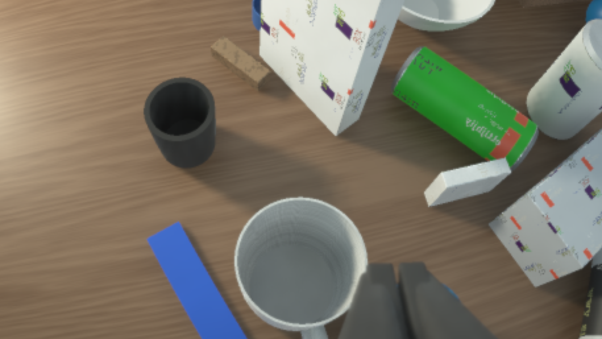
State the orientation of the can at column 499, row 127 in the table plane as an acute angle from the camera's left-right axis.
37 deg
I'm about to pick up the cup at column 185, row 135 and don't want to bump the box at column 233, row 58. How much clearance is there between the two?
5 centimeters
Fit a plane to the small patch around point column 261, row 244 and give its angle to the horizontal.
84 deg
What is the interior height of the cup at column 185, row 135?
6 centimeters
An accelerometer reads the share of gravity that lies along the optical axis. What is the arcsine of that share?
67 deg
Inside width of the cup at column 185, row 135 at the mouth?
5 centimeters
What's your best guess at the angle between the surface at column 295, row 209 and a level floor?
89 deg
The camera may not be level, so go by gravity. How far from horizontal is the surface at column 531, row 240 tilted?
90 deg
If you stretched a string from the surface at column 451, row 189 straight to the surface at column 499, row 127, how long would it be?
7 centimeters
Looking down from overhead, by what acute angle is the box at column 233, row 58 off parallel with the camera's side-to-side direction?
39 deg
